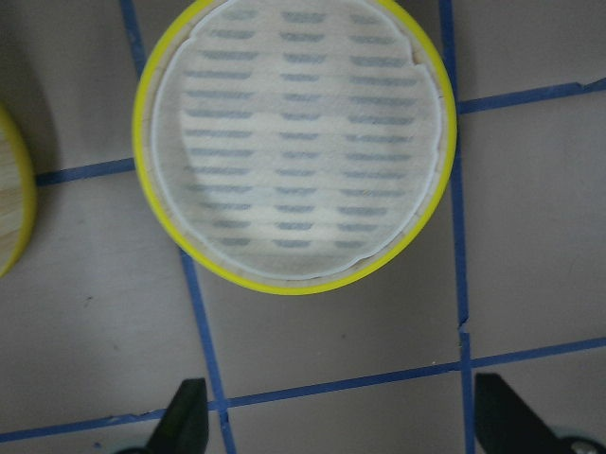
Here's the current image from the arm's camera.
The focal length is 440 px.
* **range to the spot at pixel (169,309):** 398 mm
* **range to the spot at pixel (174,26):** 286 mm
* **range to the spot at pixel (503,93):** 355 mm
